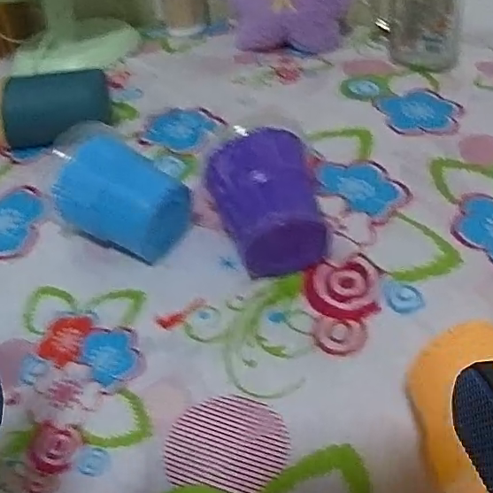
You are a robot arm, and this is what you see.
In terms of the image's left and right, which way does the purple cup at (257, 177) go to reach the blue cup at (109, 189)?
Left

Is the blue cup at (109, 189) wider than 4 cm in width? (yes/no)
Yes

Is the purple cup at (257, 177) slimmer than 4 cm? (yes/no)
No

